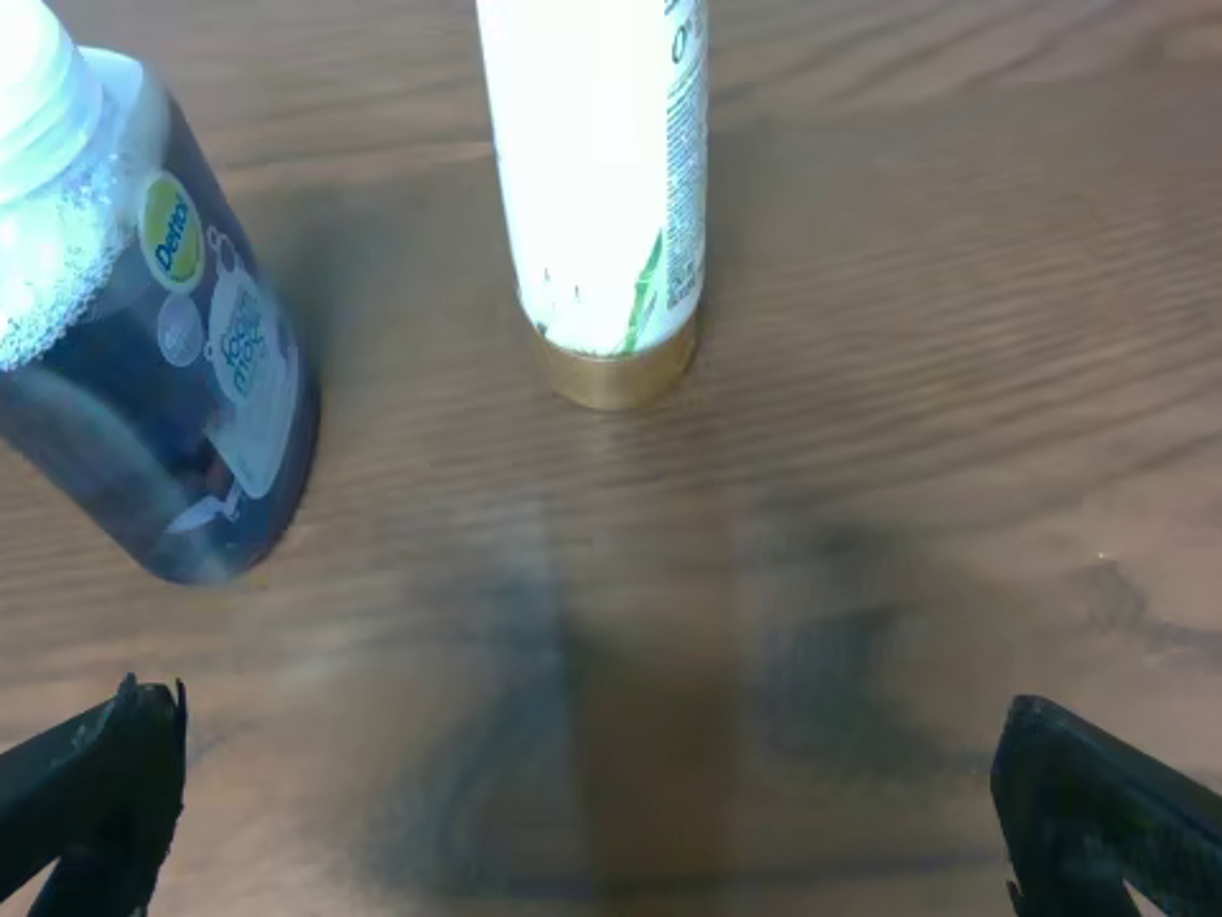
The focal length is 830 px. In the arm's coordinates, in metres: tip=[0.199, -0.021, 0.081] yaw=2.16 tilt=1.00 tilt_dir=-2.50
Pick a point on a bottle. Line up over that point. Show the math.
Bottle: pixel (59, 294)
Where the gripper would land: (618, 862)
Offset right in the image ≈ -0.090 m
Offset up in the image ≈ 0.074 m
Image right, in the arm's axes = (cos(yaw), sin(yaw)) = (cos(2.16), sin(2.16)) = (-0.556, 0.831)
Image up, in the arm's axes = (-sin(yaw), cos(yaw)) = (-0.831, -0.556)
Move = offset right * image right + offset up * image up = -0.090 * (-0.556, 0.831) + 0.074 * (-0.831, -0.556) = (-0.011, -0.116) m
Goal = tip + move = (0.199, -0.021) + (-0.011, -0.116) = (0.188, -0.137) m
Distance to move = sqrt((-0.011)^2 + (-0.116)^2) = 0.117 m
Already lined up (within 0.02 m)? 0.117 >= 0.02, so no
